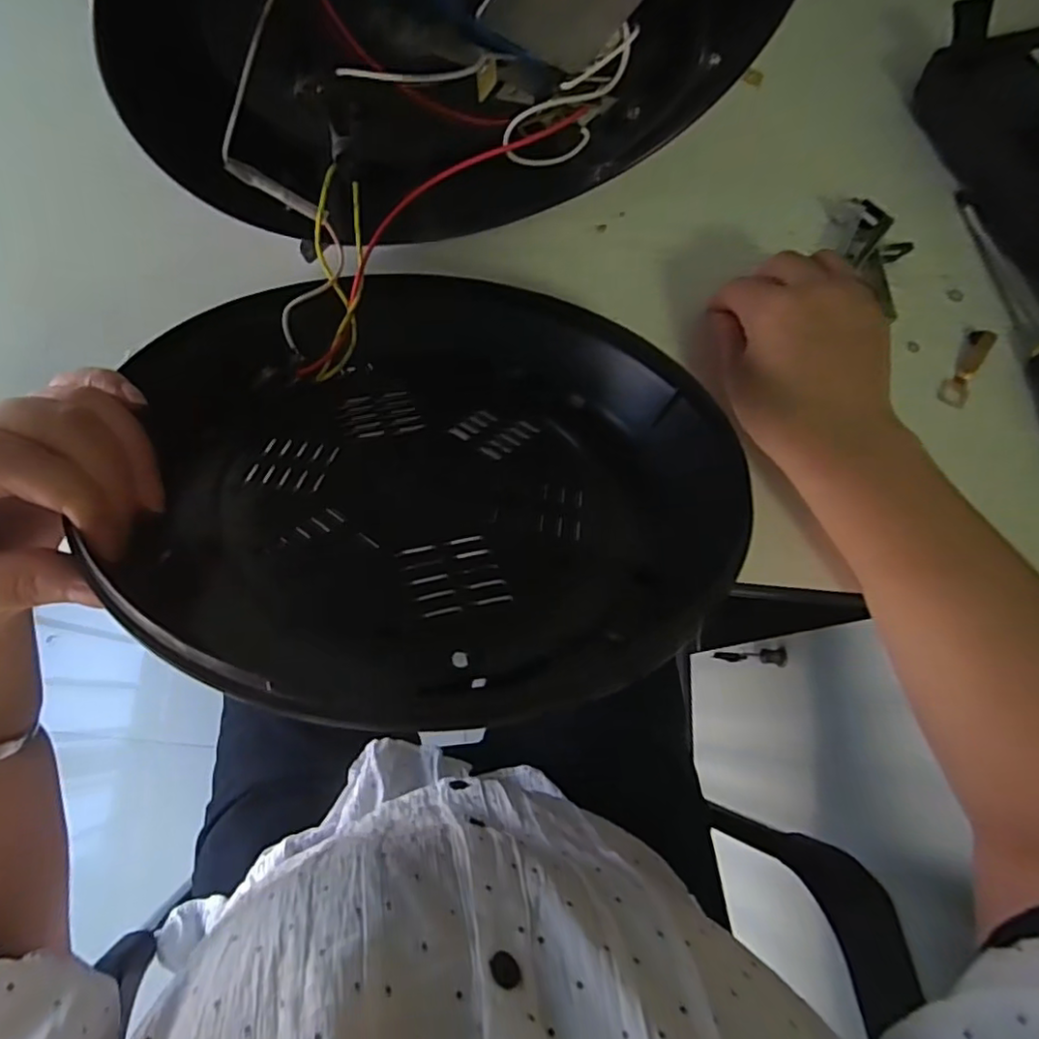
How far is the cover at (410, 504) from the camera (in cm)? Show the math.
Endpoints: (67, 530), (753, 530)
Actual span: about 29.7 cm
Apparent span = 753 - 67 = 686 px
Focal length: about 610 px
Depth = focal length * actual span / apparent span = 610 * 29.7 / 686 = 26.4 cm
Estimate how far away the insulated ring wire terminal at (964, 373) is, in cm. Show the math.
Endpoints: (985, 330), (947, 405)
Actual span: about 4.9 cm
Apparent span = sqrt((985 - 947)^2 + (405 - 330)^2) = 84 px
Depth = focal length * actual span / apparent span = 610 * 4.9 / 84 = 35.6 cm
